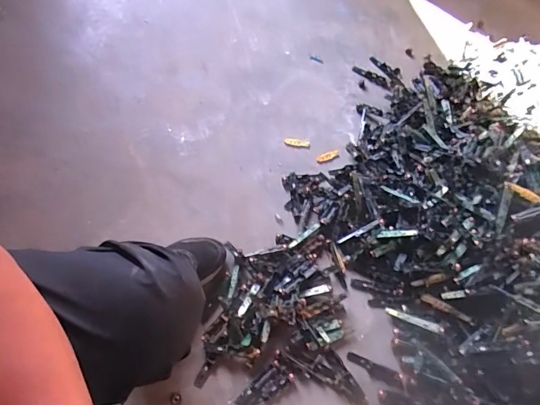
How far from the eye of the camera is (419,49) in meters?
1.07

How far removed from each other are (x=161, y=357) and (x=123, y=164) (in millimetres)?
639

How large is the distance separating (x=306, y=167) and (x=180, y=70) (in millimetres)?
404

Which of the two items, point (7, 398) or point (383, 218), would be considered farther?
point (383, 218)

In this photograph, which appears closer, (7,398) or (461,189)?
(7,398)

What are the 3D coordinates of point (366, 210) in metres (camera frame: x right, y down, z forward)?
(0.204, 0.018, 0.849)

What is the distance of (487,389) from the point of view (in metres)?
0.73

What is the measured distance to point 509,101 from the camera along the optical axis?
2.956 ft

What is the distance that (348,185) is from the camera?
86.8 cm

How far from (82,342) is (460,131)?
2.857ft

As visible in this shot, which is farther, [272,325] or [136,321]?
[272,325]

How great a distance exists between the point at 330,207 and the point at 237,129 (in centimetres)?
29.4

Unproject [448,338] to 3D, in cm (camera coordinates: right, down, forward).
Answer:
(34.4, 26.3, 77.5)

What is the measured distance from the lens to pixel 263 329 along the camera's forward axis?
704mm

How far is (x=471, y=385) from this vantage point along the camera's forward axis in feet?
2.43

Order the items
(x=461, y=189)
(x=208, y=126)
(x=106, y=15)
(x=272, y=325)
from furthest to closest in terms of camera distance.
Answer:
1. (x=106, y=15)
2. (x=208, y=126)
3. (x=461, y=189)
4. (x=272, y=325)

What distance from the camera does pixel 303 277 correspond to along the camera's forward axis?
2.516ft

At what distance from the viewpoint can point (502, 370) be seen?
73.4 cm

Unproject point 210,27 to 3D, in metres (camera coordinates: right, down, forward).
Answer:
(-0.166, -0.483, 1.063)

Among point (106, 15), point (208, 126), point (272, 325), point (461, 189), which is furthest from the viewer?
point (106, 15)

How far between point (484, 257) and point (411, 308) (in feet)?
0.54

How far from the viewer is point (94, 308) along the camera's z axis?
279 millimetres

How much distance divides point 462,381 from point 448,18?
95.4 cm
